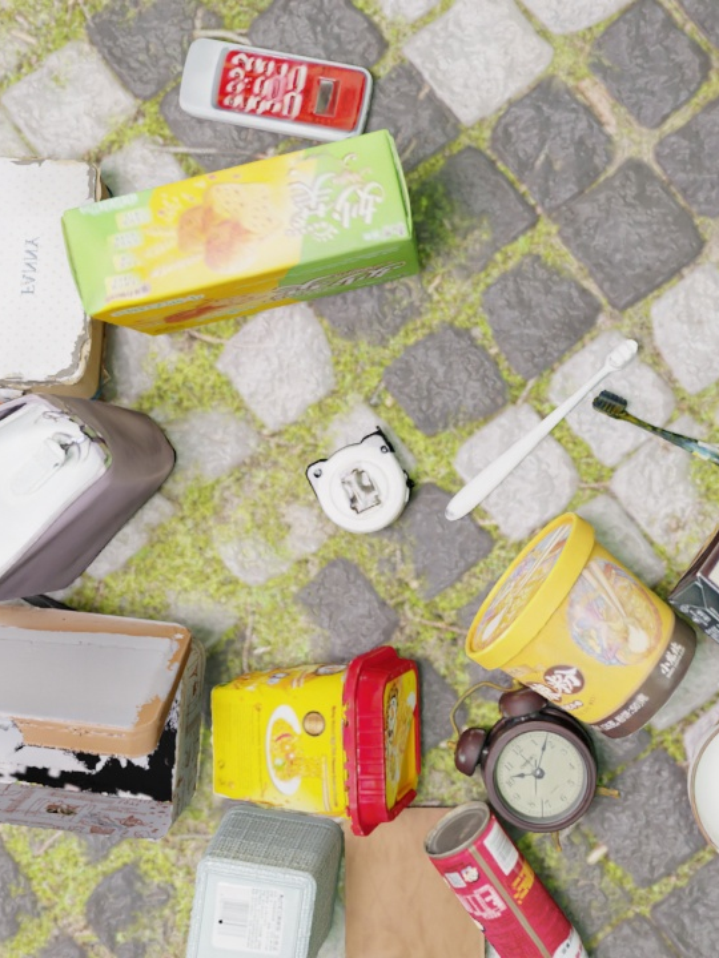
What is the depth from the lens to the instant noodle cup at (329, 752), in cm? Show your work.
Edge pixels: (211, 740), (421, 740)
Actual size parallel to the image plane ≈ 14.3 cm
Size in pixels = 421 - 211 = 210 px
Focal length ≈ 1220 px
Distance = focal length · actual size / size in pixels = 1220 · 14.3 / 210 = 83.1 cm
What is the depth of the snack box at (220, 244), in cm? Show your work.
Edge pixels: (75, 282), (409, 199)
Actual size parallel to the image plane ≈ 22.7 cm
Size in pixels = √((409 - 75)² + (282 - 199)²) = 344 px
Distance = focal length · actual size / size in pixels = 1220 · 22.7 / 344 = 80.5 cm
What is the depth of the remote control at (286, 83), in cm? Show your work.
Edge pixels: (181, 73), (368, 109)
Actual size parallel to the image plane ≈ 13.6 cm
Size in pixels = √((368 - 181)² + (109 - 73)²) = 190 px
Distance = focal length · actual size / size in pixels = 1220 · 13.6 / 190 = 87.3 cm
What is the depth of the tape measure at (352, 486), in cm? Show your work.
Edge pixels: (323, 512), (404, 466)
Actual size parallel to the image plane ≈ 6.6 cm
Size in pixels = √((404 - 323)² + (512 - 466)²) = 93 px
Distance = focal length · actual size / size in pixels = 1220 · 6.6 / 93 = 86.6 cm
